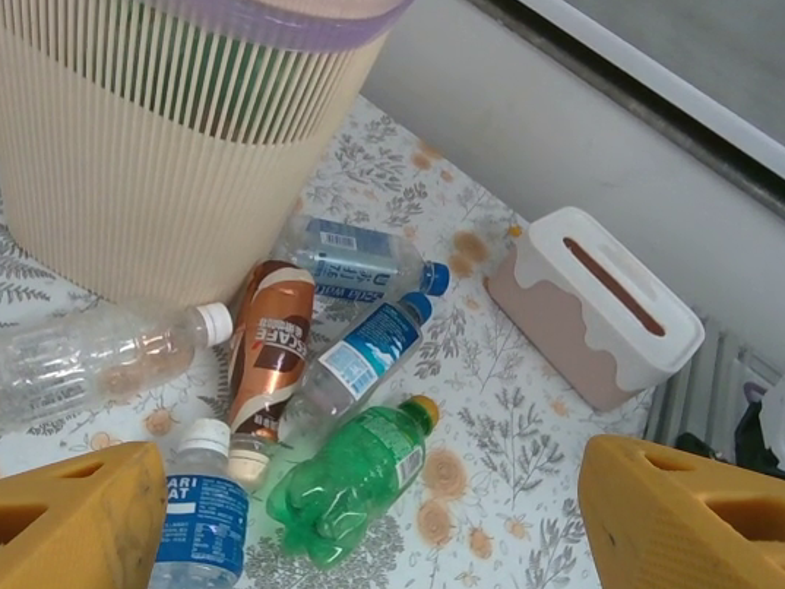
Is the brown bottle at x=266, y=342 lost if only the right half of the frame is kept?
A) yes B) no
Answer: A
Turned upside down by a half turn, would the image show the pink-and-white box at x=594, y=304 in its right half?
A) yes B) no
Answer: B
